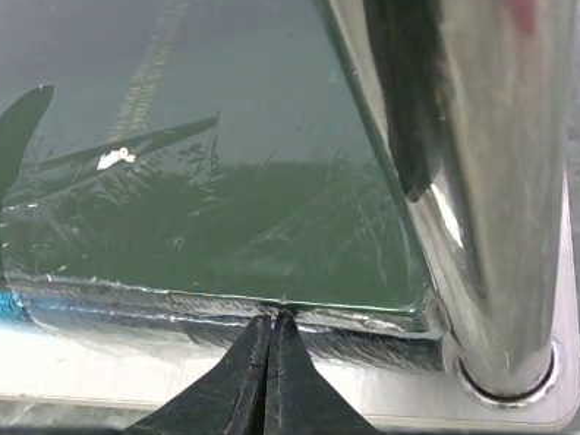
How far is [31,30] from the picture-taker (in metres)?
0.237

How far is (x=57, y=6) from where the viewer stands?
23.9cm

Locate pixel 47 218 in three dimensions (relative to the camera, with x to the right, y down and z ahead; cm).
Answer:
(-7.5, 0.1, 17.8)

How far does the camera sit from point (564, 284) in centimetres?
17.5

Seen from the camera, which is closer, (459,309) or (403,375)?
(459,309)

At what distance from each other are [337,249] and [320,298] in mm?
13

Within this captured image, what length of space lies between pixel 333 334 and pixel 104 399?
10.7cm

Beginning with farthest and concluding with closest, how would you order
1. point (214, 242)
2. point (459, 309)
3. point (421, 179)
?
1. point (214, 242)
2. point (459, 309)
3. point (421, 179)

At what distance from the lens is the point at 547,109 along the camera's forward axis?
0.066 meters

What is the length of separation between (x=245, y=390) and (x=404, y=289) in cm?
5.0

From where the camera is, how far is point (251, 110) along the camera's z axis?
17.0 centimetres

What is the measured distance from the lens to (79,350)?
0.753 ft

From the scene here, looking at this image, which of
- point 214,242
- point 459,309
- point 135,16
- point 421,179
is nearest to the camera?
point 421,179

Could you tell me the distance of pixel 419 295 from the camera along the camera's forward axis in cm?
12.6

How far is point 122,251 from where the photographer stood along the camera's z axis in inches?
6.35

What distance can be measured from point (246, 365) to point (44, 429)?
73 millimetres

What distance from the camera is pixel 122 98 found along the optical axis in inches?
7.61

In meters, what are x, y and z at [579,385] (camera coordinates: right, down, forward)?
(0.083, 0.048, 0.160)

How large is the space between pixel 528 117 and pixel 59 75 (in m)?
0.190

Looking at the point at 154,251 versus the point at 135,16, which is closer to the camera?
the point at 154,251

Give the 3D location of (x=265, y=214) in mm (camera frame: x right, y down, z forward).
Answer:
(-6, -1, 151)

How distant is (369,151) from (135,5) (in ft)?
0.397
